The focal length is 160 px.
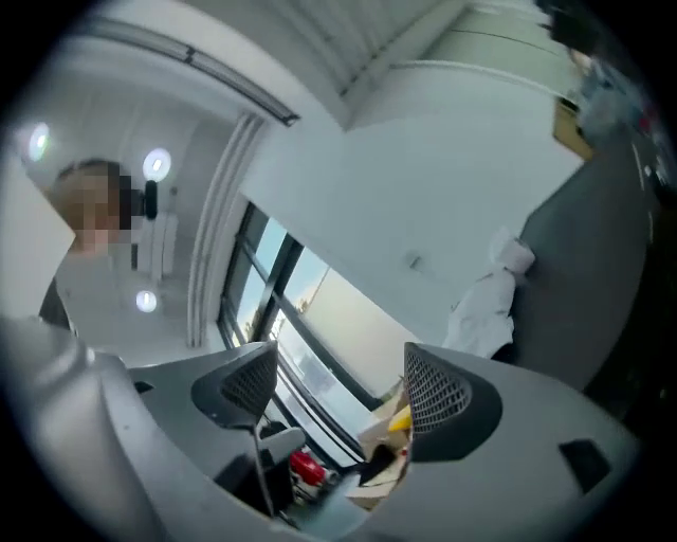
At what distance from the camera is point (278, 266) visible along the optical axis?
2096mm

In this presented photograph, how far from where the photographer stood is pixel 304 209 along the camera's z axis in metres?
1.57

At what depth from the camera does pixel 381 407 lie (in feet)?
3.85

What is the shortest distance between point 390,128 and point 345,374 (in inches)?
93.64

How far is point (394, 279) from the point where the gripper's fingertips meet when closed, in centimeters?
100.1

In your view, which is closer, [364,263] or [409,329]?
[409,329]

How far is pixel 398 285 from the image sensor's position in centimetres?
101.5

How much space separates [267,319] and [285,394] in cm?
123.9

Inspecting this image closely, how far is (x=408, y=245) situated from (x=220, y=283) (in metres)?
4.28

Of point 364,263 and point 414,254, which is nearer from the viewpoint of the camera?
point 414,254

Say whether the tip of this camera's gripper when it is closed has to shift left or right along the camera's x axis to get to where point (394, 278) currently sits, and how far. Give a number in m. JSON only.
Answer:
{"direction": "right", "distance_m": 0.375}

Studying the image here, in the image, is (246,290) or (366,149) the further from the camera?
(246,290)

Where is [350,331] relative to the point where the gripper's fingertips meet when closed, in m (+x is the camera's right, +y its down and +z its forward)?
(0.127, 0.593, 1.451)

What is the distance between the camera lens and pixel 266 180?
2122 millimetres

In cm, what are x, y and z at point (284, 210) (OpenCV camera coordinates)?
(-64.2, -68.1, 176.5)

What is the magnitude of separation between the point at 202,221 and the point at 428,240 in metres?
4.02

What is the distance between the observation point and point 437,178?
0.89 metres

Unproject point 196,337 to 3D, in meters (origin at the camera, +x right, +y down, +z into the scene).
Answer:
(-4.281, 2.074, 3.646)

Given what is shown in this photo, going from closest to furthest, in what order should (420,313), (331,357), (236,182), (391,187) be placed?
(420,313), (391,187), (331,357), (236,182)

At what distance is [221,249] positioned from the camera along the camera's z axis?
3150mm

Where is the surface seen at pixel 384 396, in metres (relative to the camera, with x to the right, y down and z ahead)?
(0.444, 1.246, 1.281)

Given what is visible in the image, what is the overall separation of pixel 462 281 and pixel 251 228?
3.42 metres

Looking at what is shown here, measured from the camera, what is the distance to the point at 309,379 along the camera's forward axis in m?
1.82

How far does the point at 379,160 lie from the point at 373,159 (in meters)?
0.05

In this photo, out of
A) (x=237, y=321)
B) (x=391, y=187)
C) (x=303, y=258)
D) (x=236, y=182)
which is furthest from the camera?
(x=237, y=321)

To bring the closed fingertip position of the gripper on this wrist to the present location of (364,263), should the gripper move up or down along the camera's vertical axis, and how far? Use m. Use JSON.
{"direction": "up", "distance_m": 0.091}

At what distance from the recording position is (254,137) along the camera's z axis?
247.4cm
